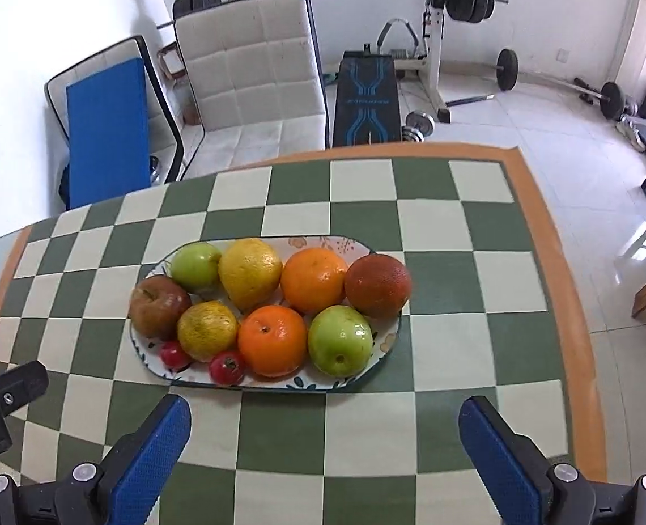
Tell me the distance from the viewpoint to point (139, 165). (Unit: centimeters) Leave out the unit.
87.8
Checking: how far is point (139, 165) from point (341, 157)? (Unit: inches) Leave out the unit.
27.5
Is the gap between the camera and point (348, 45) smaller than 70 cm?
No
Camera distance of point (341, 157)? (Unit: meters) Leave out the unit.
0.469
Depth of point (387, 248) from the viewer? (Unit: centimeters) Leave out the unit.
37.7
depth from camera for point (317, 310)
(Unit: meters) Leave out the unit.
0.305
